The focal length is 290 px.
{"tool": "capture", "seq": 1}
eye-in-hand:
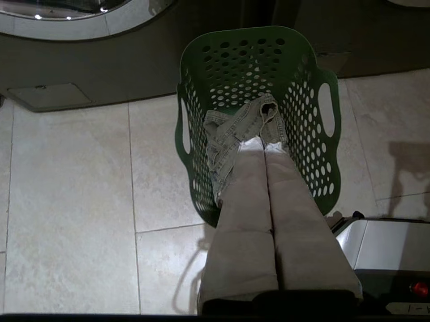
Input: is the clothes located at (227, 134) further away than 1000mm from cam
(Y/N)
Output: N
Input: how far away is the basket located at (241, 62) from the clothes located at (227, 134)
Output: 193mm
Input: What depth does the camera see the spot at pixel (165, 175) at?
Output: 881mm
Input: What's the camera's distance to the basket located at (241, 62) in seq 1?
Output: 714mm
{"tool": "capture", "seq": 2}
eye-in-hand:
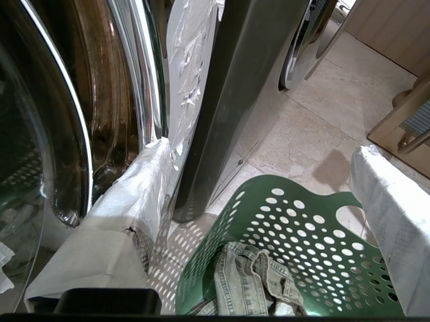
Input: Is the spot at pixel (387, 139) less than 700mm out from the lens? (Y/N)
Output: N
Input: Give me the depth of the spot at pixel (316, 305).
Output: 641mm
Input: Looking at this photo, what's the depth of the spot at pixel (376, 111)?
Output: 1158mm
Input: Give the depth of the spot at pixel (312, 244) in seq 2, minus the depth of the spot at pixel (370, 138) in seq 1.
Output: -356mm
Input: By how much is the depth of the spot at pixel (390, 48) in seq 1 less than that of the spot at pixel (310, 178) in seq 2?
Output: 145mm
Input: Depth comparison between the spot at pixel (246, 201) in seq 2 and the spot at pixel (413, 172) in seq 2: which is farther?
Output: the spot at pixel (413, 172) in seq 2
